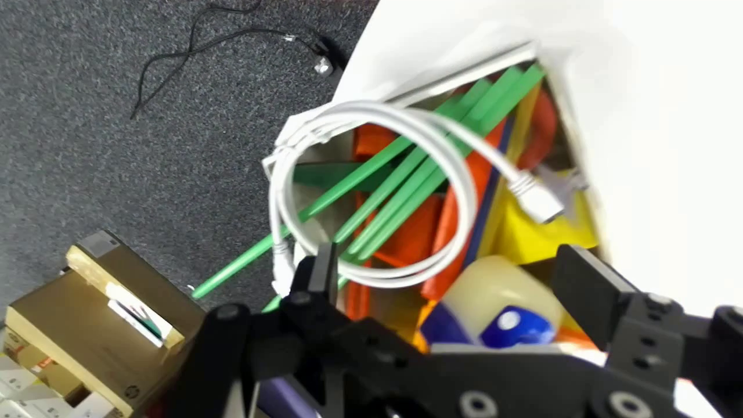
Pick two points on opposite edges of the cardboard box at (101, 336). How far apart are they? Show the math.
Actual size ~ 63.6 cm
Opposite edges: (38, 289), (166, 385)
Apparent size = sqrt((166 - 38)**2 + (385 - 289)**2) = 160 px
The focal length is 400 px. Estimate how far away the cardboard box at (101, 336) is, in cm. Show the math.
Depth = focal length * actual size / apparent size = 400 * 63.6 / 160 = 159.0 cm
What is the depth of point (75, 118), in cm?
151.4
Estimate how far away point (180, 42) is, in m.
1.214
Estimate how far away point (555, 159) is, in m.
0.227
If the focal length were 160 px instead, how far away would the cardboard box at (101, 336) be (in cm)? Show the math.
Depth = focal length * actual size / apparent size = 160 * 63.6 / 160 = 63.6 cm
